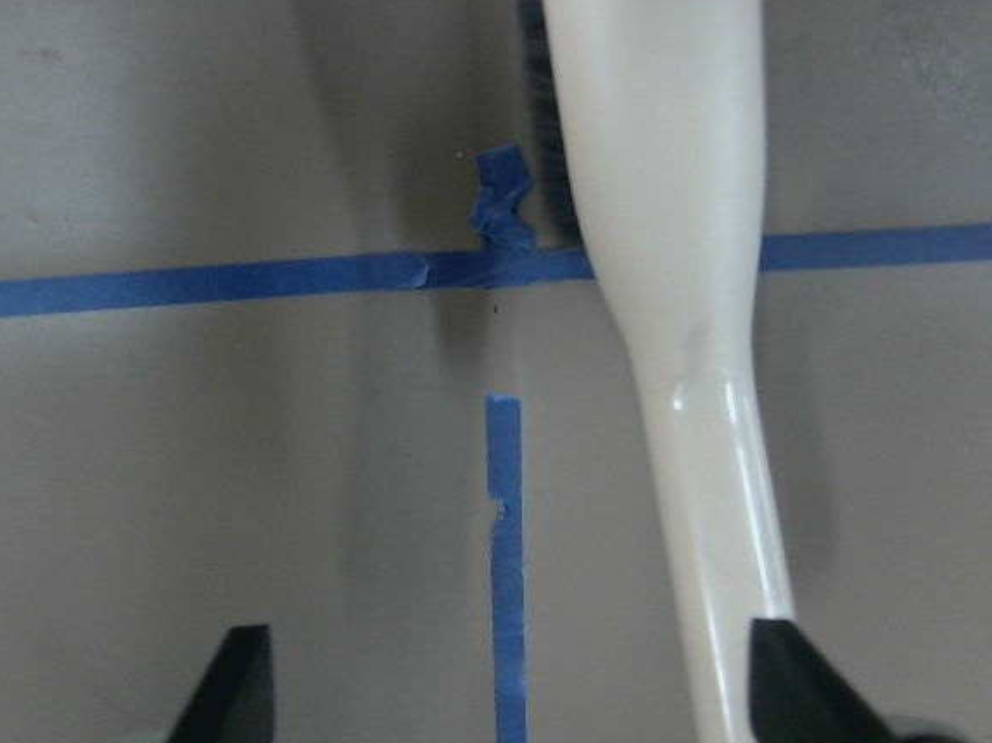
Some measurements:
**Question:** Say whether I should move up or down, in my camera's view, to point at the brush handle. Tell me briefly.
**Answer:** Should be up.

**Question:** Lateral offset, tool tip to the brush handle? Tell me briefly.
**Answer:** For the brush handle: 0.9 inches to the right.

